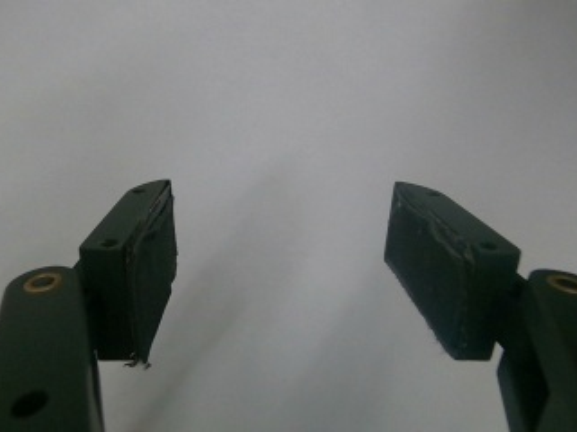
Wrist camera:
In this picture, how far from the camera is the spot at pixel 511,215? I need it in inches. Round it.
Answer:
Approx. 7 in.
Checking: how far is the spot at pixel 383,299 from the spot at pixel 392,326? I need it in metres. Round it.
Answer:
Approx. 0.01 m.
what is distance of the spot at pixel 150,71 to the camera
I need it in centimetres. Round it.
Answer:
Approx. 17 cm.
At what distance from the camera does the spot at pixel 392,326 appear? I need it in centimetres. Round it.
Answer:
Approx. 16 cm.
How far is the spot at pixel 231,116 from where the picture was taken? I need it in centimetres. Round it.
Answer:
Approx. 17 cm.
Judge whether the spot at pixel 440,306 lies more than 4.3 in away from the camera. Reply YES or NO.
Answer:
NO.
